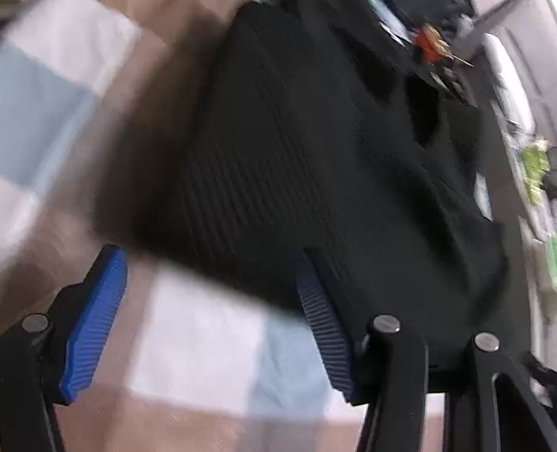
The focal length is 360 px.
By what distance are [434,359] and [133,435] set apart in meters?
0.127

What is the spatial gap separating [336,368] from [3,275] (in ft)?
0.427

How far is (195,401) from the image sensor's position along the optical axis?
15.6cm

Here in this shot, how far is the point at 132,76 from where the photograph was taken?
0.184m

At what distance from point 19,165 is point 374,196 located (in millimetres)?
241

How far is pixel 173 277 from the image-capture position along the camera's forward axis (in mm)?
165

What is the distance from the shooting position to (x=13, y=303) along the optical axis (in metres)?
0.117

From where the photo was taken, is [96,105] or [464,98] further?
[464,98]

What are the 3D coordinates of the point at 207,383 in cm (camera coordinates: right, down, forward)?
(-3.1, 7.9, 16.4)

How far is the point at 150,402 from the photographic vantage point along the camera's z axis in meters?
0.141

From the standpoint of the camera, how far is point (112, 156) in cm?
16.6

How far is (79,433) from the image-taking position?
0.378 feet

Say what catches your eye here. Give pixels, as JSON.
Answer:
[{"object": "black ribbed garment", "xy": [311, 157]}]

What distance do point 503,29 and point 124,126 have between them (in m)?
3.041

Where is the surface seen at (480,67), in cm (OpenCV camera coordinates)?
(161.6, -110.0, 224.6)

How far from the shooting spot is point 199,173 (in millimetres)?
170

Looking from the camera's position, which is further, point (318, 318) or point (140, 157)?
point (140, 157)
